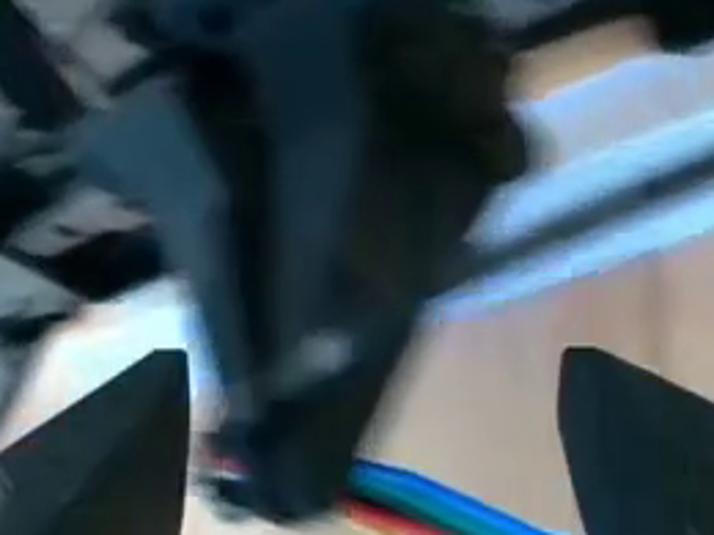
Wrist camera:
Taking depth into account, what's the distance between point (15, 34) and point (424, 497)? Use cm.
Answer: ~45.1 cm
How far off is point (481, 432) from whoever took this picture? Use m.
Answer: 0.306 m, roughly.
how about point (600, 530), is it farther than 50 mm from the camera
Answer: yes
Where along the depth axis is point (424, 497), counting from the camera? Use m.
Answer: 0.139 m from the camera.
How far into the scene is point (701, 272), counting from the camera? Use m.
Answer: Its depth is about 0.313 m.
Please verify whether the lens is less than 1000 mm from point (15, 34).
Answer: yes
